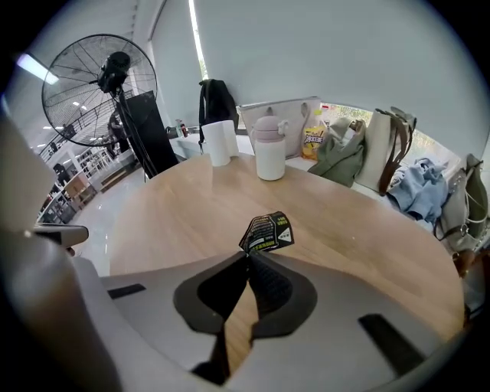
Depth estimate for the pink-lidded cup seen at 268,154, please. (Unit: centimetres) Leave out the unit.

22.7

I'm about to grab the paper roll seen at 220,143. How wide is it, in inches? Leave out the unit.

3.6

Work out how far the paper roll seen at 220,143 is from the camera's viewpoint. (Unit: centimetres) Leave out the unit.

32.6

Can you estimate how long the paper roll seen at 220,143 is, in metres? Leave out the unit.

0.131

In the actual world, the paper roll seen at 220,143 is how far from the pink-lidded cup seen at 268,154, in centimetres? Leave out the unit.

17.5

